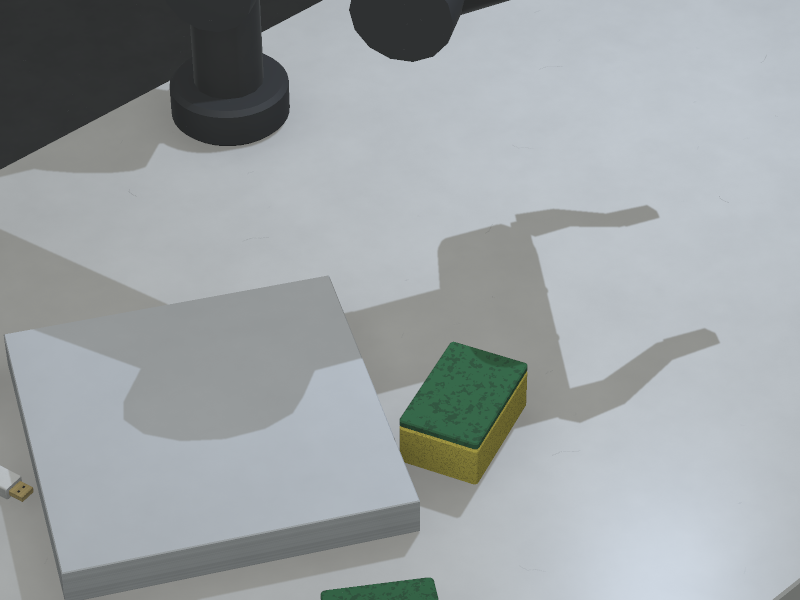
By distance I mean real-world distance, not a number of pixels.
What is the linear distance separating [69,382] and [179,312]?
0.341 feet

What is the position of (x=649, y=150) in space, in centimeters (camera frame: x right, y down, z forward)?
(20.0, -12.0, 200.6)

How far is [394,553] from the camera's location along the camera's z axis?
166.9 centimetres

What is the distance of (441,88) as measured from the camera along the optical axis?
6.797 ft

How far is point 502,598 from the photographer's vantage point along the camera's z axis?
1.637 meters

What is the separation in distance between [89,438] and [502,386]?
28.7 cm

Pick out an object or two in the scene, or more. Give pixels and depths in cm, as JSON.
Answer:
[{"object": "box", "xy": [206, 438], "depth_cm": 171.1}]

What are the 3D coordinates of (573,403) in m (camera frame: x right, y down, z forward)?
(0.123, 0.074, 1.779)

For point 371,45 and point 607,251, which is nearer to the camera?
point 371,45

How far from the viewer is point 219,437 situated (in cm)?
171.2

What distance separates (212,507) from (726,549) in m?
0.344

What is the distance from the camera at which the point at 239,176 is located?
78.04 inches

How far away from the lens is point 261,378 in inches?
69.19

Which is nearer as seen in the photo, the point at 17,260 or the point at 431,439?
the point at 431,439

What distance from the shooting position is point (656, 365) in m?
1.810

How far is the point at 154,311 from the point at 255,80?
10.75 inches

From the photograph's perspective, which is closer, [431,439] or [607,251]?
[431,439]

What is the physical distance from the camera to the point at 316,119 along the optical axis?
2.040 m
